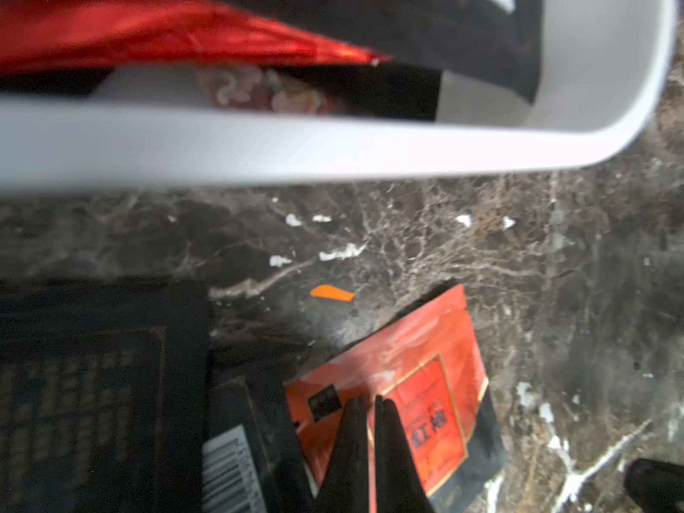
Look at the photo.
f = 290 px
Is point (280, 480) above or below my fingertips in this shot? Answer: Point (280, 480) appears below the fingertips in the shot.
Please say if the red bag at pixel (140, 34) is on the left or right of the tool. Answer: Going by the photo, left.
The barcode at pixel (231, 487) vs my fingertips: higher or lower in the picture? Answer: The barcode at pixel (231, 487) is lower in the picture.
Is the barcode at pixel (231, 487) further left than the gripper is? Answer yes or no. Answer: yes
